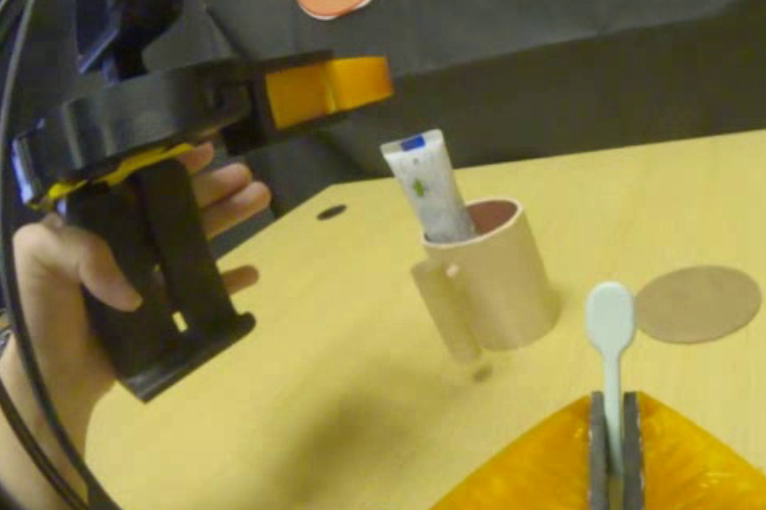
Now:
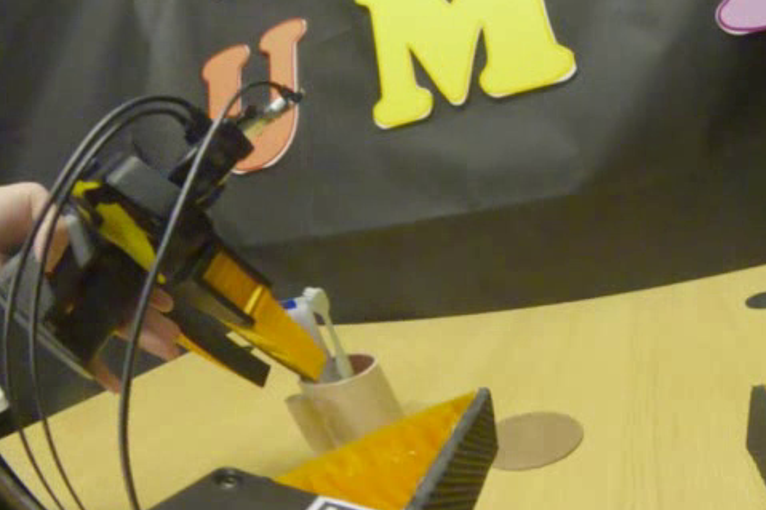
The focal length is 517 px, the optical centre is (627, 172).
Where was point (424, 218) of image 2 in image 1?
[547, 47]
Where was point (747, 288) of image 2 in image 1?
out of view
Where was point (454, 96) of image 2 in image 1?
out of view
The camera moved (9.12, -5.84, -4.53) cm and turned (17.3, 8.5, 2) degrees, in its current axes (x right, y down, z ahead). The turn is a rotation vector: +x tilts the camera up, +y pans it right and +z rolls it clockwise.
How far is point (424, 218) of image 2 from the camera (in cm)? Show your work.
In image 1: (547, 47)
Lens distortion: too large to triangulate
Depth by eye ≈ 76.0 cm
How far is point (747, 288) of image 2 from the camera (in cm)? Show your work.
In image 1: out of view, so can't triangulate
Depth by eye ≈ 64.8 cm
